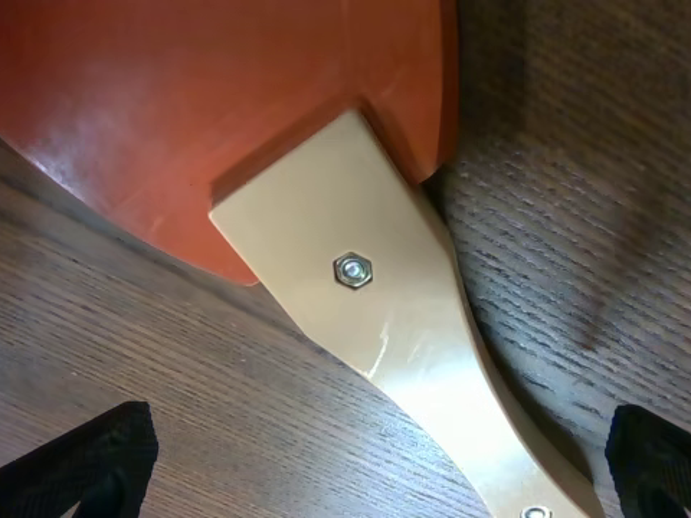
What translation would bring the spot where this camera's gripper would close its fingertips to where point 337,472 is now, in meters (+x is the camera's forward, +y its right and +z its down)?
(0.041, -0.009, 0.027)

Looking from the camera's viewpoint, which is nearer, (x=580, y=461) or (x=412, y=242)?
(x=412, y=242)

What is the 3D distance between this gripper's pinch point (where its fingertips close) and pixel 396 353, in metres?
0.016

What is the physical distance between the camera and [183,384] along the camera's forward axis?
13.1 centimetres

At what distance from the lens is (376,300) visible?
9.0 centimetres

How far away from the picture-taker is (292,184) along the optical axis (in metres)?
0.084

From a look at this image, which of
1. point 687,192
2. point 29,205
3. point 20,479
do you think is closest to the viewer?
point 20,479

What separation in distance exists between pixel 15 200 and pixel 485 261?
11.1cm

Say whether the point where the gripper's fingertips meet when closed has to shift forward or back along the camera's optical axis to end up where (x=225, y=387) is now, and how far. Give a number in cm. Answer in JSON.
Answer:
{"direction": "forward", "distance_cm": 3.4}

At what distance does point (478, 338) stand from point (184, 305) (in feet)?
0.237

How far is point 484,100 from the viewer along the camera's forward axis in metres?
0.088

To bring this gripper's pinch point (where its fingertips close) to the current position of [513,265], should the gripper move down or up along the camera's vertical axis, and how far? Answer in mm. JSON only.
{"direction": "up", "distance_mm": 33}

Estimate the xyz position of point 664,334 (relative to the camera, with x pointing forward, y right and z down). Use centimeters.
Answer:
(10.1, 7.3, 1.7)

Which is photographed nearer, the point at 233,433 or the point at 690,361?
the point at 690,361

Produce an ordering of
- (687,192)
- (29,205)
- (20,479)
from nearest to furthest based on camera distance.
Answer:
1. (20,479)
2. (687,192)
3. (29,205)

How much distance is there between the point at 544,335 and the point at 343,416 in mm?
57

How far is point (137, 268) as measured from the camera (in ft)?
0.387

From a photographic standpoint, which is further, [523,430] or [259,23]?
[523,430]

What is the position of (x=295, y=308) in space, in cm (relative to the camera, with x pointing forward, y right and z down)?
(9.4, -1.0, 1.0)

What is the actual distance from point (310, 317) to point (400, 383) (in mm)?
24

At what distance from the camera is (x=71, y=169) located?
0.097 m

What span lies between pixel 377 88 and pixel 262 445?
10.4 centimetres

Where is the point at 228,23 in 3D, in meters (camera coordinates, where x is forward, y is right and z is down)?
(0.080, -0.020, -0.040)

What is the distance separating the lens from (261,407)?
13.0 cm

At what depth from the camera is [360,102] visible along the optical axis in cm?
8.1

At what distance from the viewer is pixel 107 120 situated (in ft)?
0.299

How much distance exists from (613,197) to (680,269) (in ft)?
0.075
